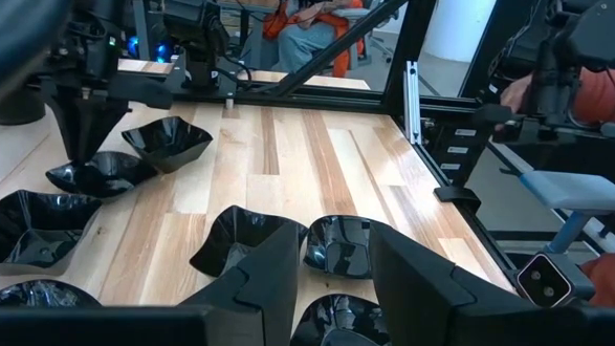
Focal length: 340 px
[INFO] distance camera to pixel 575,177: 718 mm
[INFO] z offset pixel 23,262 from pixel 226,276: 199 mm
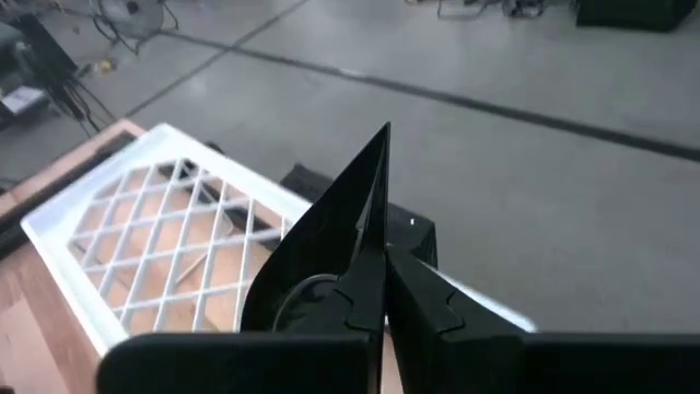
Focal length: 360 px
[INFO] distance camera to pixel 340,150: 1597 mm
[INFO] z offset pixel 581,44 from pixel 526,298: 653 mm
